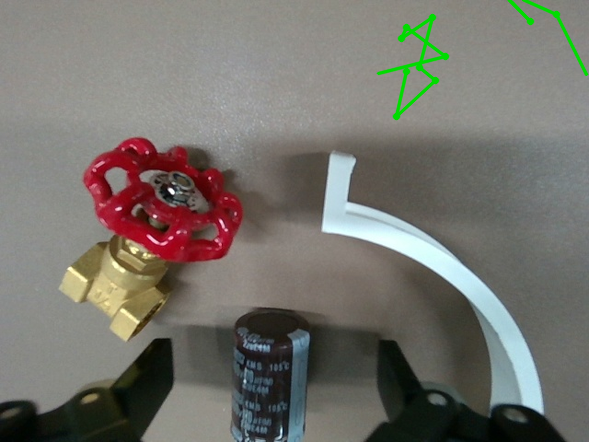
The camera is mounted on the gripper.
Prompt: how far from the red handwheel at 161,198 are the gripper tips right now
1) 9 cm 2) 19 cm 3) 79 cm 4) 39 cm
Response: 1) 9 cm

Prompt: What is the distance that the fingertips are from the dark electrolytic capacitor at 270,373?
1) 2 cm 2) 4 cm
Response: 2) 4 cm

